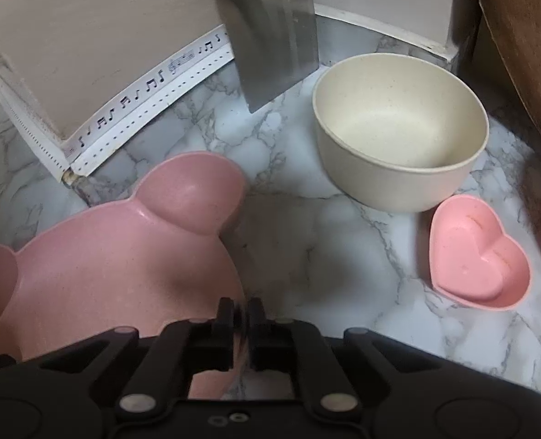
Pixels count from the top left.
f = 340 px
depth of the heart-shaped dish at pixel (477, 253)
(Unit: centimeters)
19.0 centimeters
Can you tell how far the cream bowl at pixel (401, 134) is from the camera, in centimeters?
25.0 centimeters
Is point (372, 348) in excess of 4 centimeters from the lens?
yes
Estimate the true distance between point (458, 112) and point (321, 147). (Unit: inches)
4.0 inches
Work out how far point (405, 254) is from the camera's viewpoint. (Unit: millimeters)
200 millimeters
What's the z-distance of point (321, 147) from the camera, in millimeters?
211 millimeters
